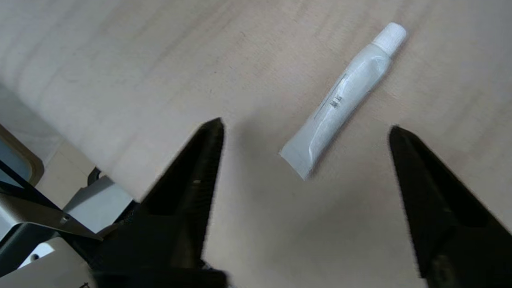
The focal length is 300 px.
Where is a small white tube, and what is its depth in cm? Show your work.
Pixel: (360, 78)
Opposite edges: (292, 166), (398, 24)
Apparent size = √((398 - 292)² + (166 - 24)²) = 177 px
True size ≈ 7.3 cm
Depth = focal length · true size / apparent size = 300 · 7.3 / 177 = 12.4 cm
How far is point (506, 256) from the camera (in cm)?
6.7
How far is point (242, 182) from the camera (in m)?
0.135
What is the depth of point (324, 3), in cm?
12.9
